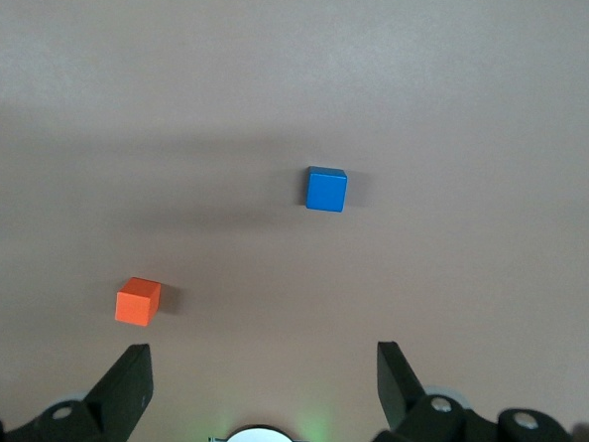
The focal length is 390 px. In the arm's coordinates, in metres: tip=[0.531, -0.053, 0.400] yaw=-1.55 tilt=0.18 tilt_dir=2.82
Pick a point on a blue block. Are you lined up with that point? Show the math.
Blue block: pixel (328, 182)
Where the gripper would land: (296, 171)
Error right in the image ~ 0.045 m
Error up in the image ~ -0.006 m
Image right, in the arm's axes = (cos(yaw), sin(yaw)) = (cos(-1.55), sin(-1.55)) = (0.021, -1.000)
Image up, in the arm's axes = (-sin(yaw), cos(yaw)) = (1.000, 0.021)
Move = error right * image right + error up * image up = 0.045 * (0.021, -1.000) + (-0.006) * (1.000, 0.021) = (-0.005, -0.045) m
New position = tip + move = (0.531, -0.053) + (-0.005, -0.045) = (0.526, -0.098) m
Length of the move = sqrt((-0.005)**2 + (-0.045)**2) = 0.045 m
Lined up (within 0.02 m)? 0.045 >= 0.02, so no
